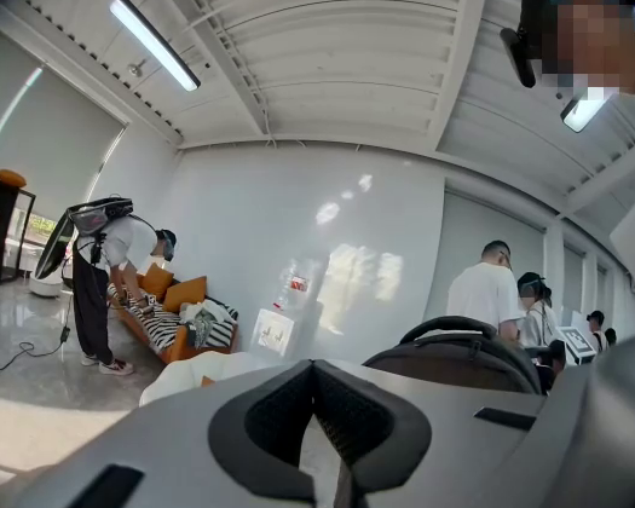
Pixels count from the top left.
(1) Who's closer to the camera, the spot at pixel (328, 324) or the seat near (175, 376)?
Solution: The seat near (175, 376).
